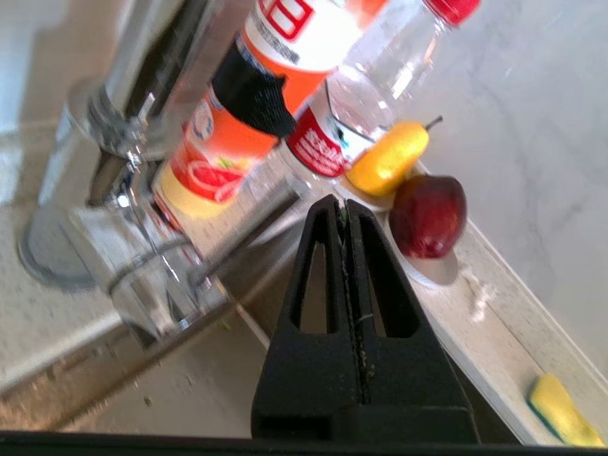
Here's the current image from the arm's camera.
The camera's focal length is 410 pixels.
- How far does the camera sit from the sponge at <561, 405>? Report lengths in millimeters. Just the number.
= 399
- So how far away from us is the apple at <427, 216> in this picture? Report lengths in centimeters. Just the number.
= 39.0
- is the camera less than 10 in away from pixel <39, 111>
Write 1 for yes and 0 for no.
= 1
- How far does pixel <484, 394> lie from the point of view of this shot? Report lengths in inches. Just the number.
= 15.3
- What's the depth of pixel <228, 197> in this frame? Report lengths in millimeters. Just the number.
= 278
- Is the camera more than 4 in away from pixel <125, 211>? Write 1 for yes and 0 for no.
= 1
